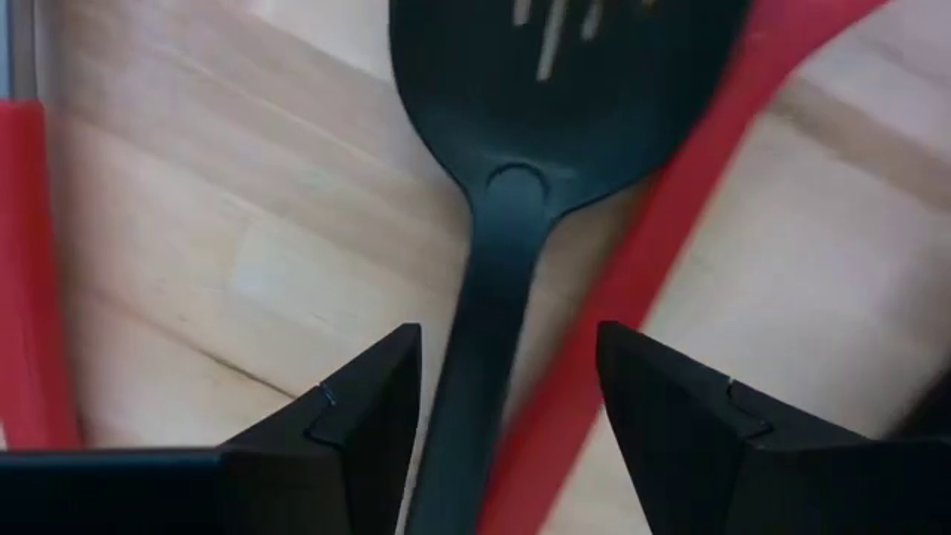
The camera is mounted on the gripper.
How far must you still advance to be level with the black slotted spoon at (513, 223)?
=> ~1.3cm
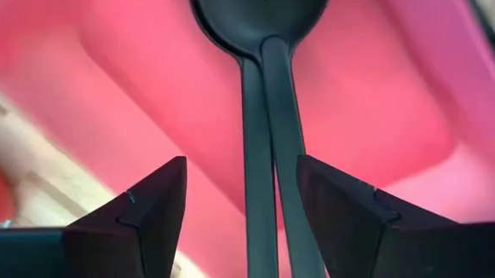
How far must you still advance to be level with the pink bin at (163, 82)?
=> ~10.5cm
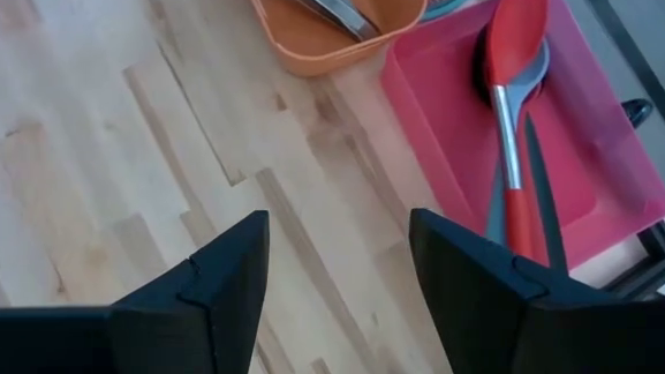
How far must you still advance to be level with the red spoon at (516, 64)?
=> ~27.8cm
